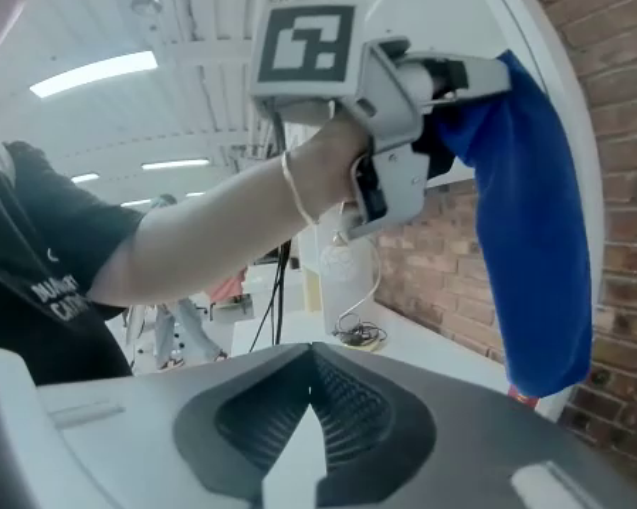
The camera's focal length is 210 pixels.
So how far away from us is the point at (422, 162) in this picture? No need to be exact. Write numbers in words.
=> one hundred twenty-nine millimetres
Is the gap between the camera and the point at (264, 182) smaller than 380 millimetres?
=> yes
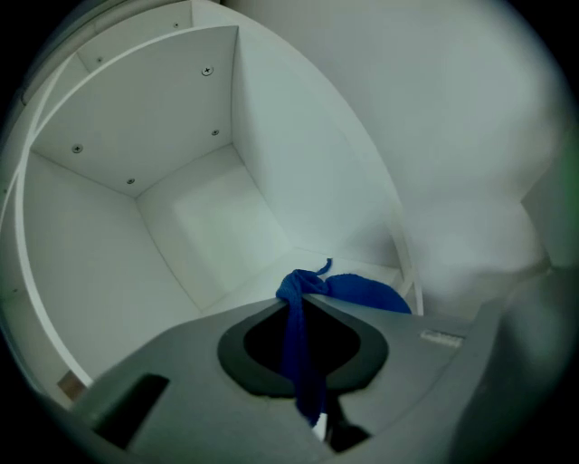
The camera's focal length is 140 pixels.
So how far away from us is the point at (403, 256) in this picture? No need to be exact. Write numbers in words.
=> one hundred two millimetres
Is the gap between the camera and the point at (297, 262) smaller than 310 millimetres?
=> yes
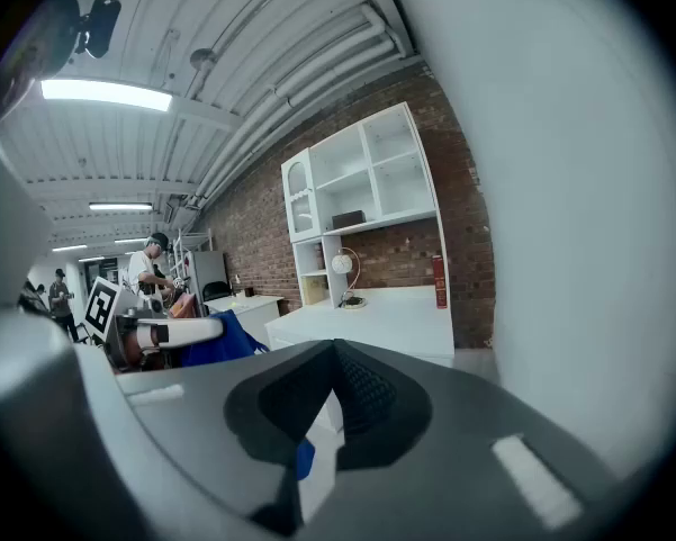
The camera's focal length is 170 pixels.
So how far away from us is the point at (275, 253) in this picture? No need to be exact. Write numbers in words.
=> one thousand nine hundred one millimetres
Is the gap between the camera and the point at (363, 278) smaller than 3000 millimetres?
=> yes
